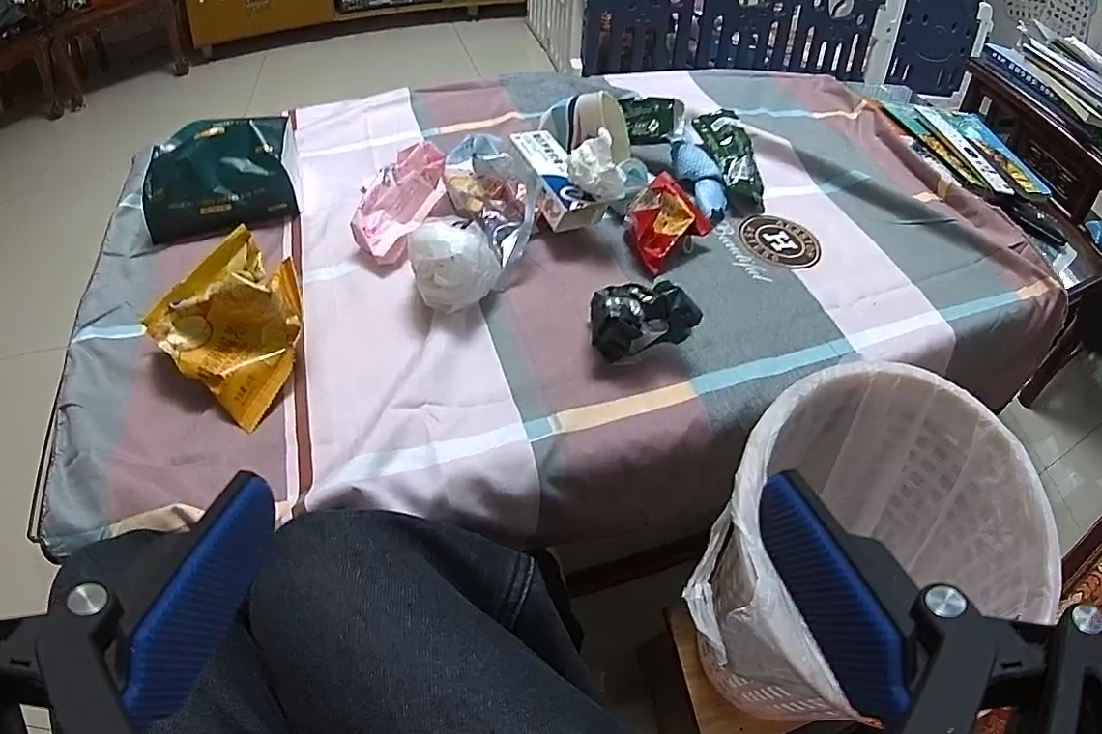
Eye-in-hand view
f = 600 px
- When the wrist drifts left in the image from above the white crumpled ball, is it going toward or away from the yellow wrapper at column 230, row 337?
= toward
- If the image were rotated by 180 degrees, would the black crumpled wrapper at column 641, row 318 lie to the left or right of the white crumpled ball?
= left
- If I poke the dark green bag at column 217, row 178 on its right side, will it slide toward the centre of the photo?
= no
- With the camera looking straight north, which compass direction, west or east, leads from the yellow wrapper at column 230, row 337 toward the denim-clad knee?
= east
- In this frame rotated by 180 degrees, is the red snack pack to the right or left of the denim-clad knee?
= left
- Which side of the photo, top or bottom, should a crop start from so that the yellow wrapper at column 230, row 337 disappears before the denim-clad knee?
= top
